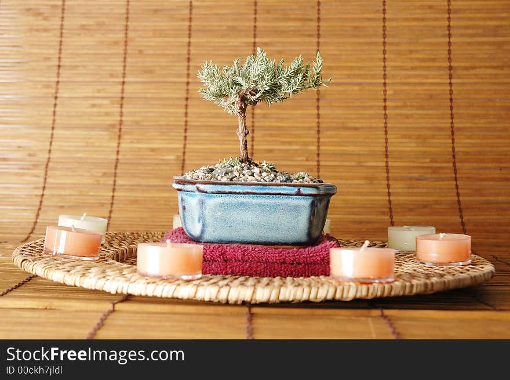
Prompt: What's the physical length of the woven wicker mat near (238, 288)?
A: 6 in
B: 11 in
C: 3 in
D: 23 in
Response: B

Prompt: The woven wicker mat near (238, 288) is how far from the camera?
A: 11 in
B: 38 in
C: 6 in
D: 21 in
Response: D

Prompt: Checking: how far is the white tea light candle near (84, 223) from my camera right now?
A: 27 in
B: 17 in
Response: A

